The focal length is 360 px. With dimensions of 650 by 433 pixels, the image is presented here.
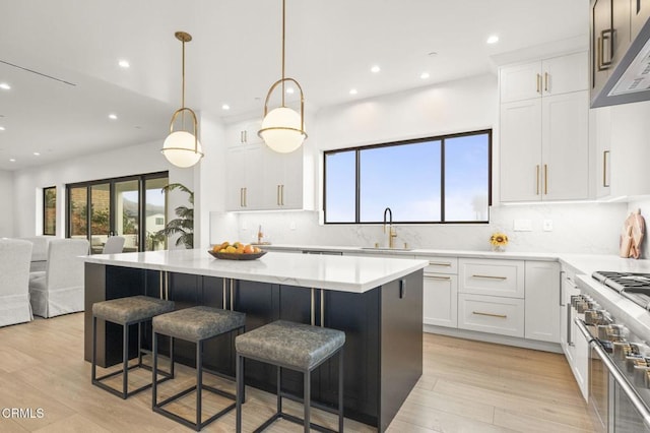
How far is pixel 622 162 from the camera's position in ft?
8.77

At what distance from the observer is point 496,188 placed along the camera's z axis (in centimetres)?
381

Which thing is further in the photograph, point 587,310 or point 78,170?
point 78,170

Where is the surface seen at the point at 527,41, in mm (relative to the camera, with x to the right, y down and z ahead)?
(1824, -1577, 3203)

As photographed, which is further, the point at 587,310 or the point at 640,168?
the point at 640,168

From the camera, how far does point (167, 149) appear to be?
121 inches

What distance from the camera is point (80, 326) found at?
3961 mm

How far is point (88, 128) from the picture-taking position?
609cm

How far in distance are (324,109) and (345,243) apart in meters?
1.88

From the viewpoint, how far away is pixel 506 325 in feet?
10.9

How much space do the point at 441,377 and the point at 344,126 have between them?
328cm

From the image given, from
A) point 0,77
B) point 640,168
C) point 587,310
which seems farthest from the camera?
point 0,77

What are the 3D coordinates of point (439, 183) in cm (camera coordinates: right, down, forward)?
(139, -40, 432)

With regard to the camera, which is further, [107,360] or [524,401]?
[107,360]

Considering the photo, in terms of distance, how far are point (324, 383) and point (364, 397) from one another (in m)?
0.25

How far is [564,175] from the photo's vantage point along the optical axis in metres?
3.28

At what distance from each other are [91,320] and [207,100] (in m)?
3.03

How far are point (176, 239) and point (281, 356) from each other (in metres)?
4.77

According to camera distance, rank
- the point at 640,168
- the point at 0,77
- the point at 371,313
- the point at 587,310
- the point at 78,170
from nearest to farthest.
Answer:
the point at 587,310, the point at 371,313, the point at 640,168, the point at 0,77, the point at 78,170

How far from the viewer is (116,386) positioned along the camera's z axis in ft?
8.16

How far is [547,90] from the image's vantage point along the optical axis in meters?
3.34

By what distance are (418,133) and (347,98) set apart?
3.45 feet

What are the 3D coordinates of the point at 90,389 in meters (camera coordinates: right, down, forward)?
(-1.61, 1.19, 2.44)
